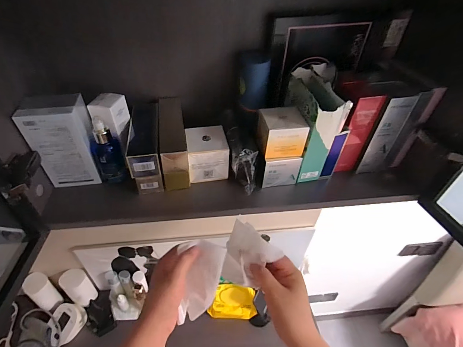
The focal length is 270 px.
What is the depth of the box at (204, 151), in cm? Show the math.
Opposite edges: (206, 126), (206, 182)
Real size: about 11.1 cm
Size in the image = 182 - 126 = 56 px
Distance = focal length * real size / size in the image = 270 * 11.1 / 56 = 53.5 cm
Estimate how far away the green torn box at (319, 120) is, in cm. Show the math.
Opposite edges: (300, 66), (316, 179)
Real size: about 21.8 cm
Size in the image = sqrt((316 - 300)^2 + (179 - 66)^2) = 114 px
Distance = focal length * real size / size in the image = 270 * 21.8 / 114 = 51.6 cm
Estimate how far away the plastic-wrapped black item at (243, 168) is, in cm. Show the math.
Opposite edges: (250, 149), (247, 194)
Real size: about 8.2 cm
Size in the image = sqrt((250 - 247)^2 + (194 - 149)^2) = 45 px
Distance = focal length * real size / size in the image = 270 * 8.2 / 45 = 49.2 cm
